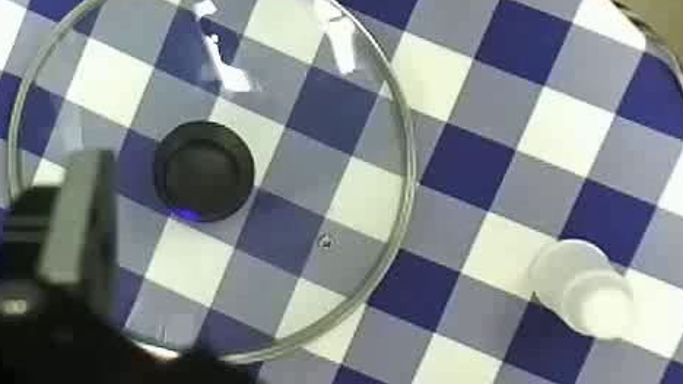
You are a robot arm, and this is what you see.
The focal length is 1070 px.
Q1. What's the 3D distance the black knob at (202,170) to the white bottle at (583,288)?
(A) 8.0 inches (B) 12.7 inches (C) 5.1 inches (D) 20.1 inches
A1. A

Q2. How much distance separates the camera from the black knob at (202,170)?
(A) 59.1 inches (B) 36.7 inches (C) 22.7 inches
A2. C

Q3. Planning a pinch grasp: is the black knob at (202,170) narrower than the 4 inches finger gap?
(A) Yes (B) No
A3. A

